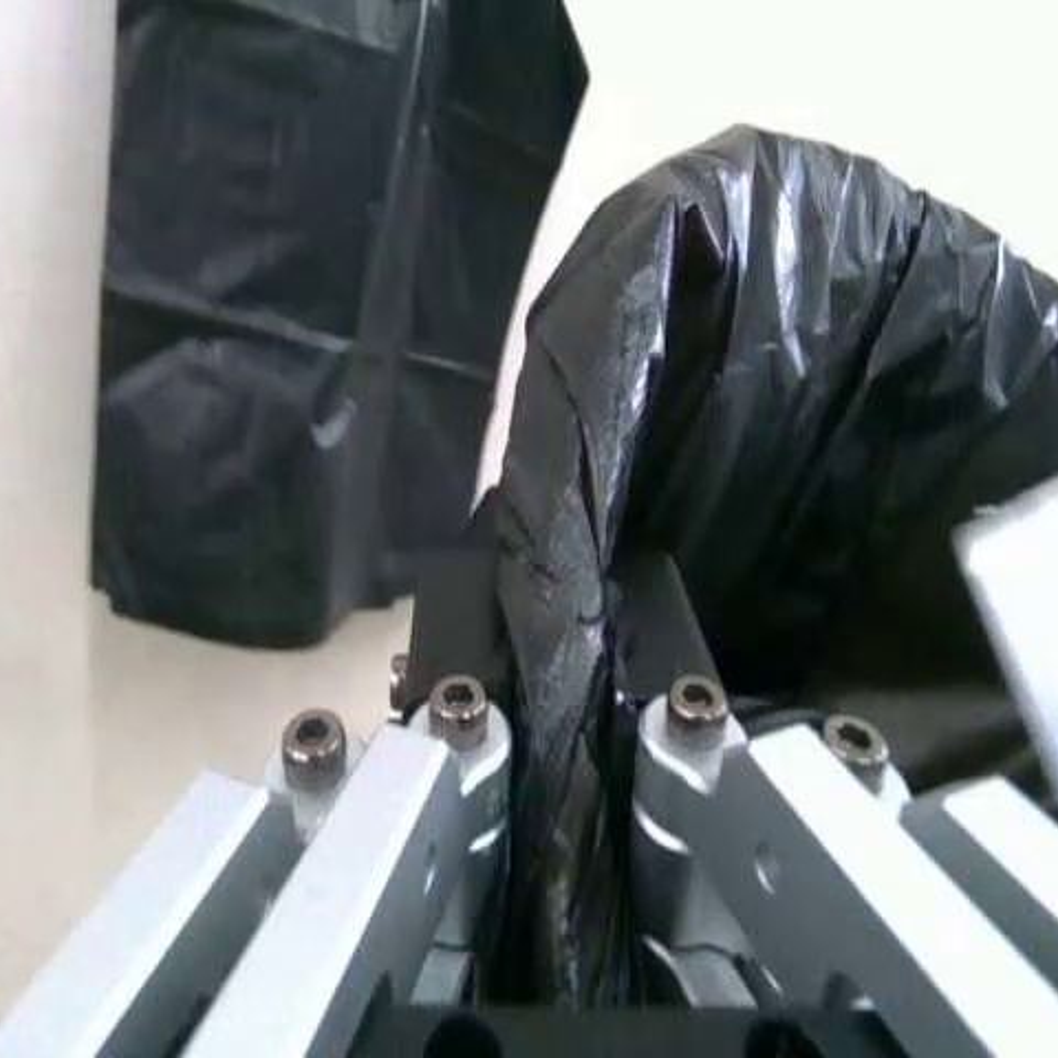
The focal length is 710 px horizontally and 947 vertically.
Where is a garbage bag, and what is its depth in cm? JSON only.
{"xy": [331, 166], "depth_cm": 37.7}
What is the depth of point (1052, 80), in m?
0.703
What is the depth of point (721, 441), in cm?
14.4
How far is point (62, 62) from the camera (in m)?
0.365
